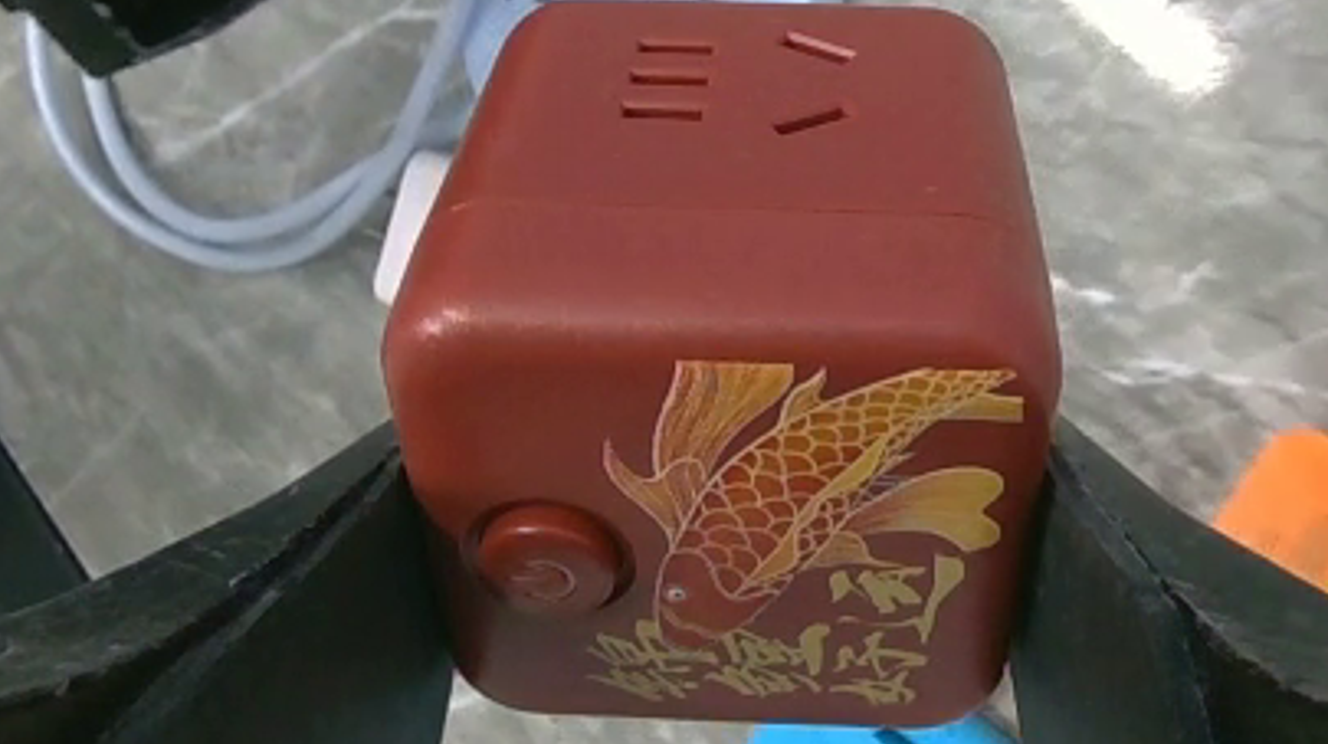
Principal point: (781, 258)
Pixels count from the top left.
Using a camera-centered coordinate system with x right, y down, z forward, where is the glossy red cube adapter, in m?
(-0.004, 0.007, 0.102)
